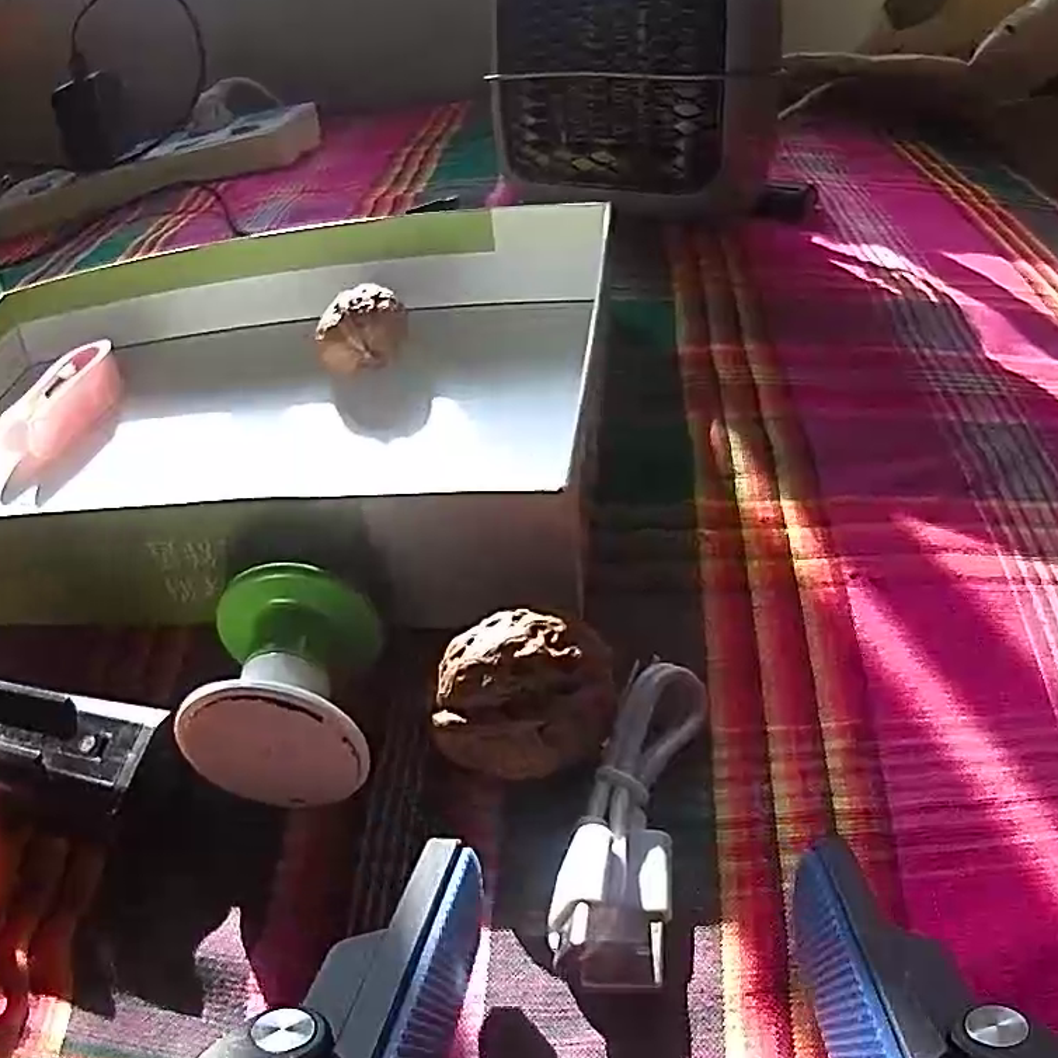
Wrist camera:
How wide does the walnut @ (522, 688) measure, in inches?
Roughly 1.2 inches.
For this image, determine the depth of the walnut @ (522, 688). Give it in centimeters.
I'd say 13.4 centimeters.
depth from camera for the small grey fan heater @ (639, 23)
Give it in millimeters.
It's about 253 millimeters away.
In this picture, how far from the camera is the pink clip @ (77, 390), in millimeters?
The depth is 227 millimeters.
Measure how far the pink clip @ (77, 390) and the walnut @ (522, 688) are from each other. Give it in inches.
They're about 8.1 inches apart.
